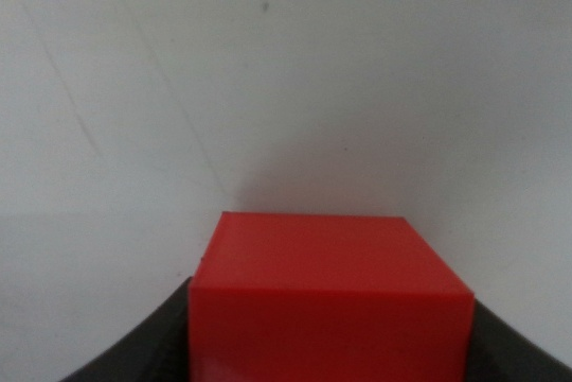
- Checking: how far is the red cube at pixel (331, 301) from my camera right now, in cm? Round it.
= 9
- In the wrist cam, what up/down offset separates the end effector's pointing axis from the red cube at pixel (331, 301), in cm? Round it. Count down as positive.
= -2
